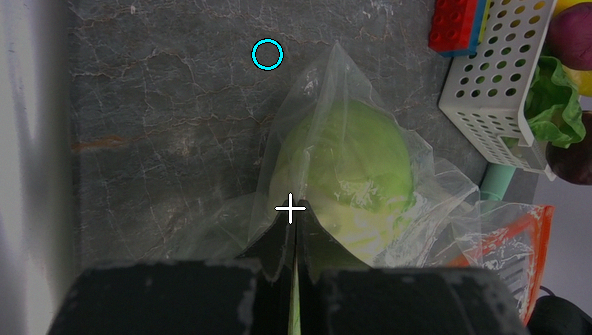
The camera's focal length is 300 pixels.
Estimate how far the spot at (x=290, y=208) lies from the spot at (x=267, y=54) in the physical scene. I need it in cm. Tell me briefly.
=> Roughly 11.1 cm in a straight line.
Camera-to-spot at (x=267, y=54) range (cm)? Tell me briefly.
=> About 19.3 cm from the camera.
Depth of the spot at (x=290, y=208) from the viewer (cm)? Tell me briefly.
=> About 13.1 cm from the camera.
